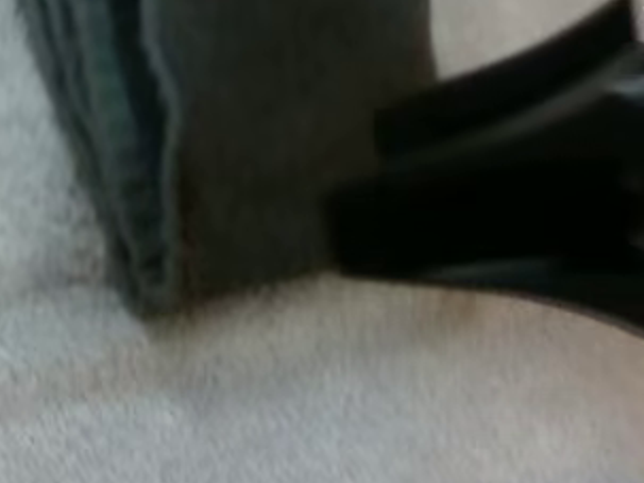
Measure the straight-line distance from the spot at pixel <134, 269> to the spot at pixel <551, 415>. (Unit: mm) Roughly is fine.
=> 196 millimeters
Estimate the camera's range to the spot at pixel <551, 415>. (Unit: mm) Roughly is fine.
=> 474 millimeters
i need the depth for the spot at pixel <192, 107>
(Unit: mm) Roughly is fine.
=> 349 millimeters
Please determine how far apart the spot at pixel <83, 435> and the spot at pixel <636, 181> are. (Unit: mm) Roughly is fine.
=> 154 millimeters
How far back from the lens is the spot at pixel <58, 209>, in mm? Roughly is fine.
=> 333 millimeters
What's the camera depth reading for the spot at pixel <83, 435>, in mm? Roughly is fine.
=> 323 millimeters
